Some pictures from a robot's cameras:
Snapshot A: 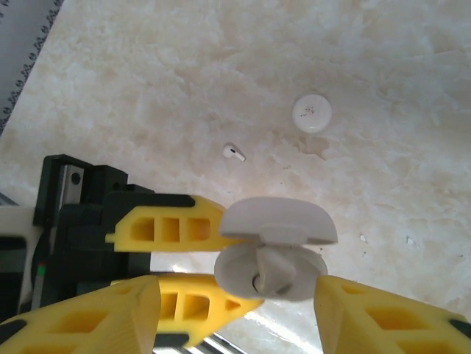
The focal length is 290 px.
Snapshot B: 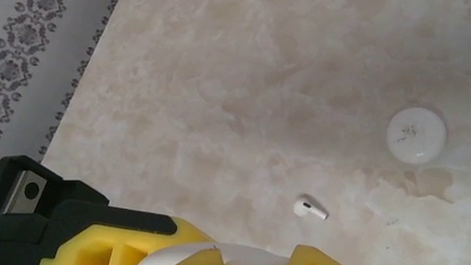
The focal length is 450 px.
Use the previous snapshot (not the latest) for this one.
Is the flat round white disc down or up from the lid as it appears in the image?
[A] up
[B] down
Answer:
[A]
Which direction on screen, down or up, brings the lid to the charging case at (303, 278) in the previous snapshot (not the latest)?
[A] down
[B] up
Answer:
[A]
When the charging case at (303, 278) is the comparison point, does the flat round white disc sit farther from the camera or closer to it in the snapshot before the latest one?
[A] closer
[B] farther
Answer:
[B]
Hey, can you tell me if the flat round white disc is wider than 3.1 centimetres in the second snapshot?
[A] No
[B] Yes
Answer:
[B]
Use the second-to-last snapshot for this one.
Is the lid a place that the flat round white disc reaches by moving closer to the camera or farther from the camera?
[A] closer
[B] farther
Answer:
[A]
